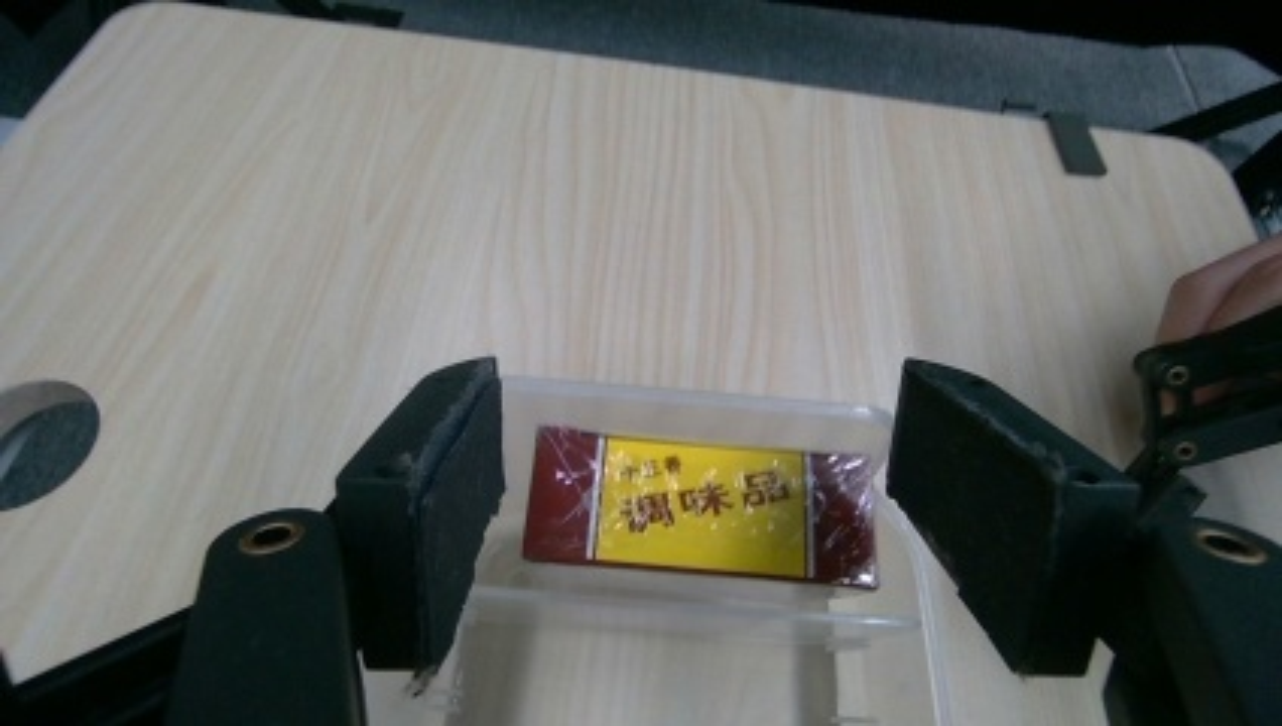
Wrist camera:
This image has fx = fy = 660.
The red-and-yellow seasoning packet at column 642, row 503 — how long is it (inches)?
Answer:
1.9
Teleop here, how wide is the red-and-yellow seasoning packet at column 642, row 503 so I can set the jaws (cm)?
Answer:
1.8
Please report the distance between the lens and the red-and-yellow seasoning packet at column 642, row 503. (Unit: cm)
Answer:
9.3
